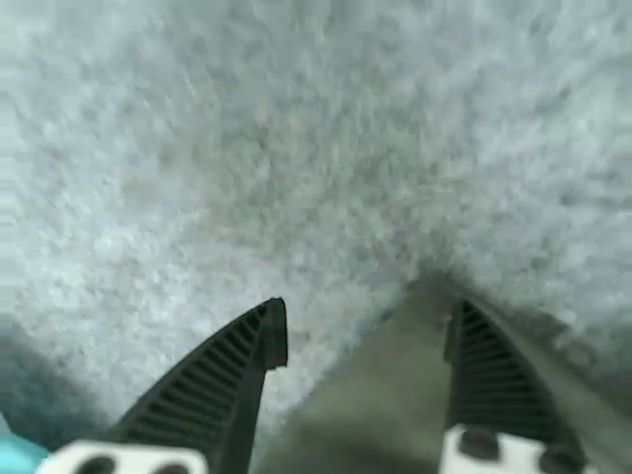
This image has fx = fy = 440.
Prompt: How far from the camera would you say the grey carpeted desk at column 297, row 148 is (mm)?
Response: The depth is 130 mm.

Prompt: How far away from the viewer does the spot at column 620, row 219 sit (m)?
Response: 0.131 m.

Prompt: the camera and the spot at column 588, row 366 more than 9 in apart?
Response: No

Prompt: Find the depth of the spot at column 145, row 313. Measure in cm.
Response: I'd estimate 14.6 cm.

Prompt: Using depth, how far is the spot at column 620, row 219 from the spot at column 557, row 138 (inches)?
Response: Roughly 1.2 in.

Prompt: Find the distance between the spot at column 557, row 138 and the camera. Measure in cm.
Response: 12.6 cm or so.

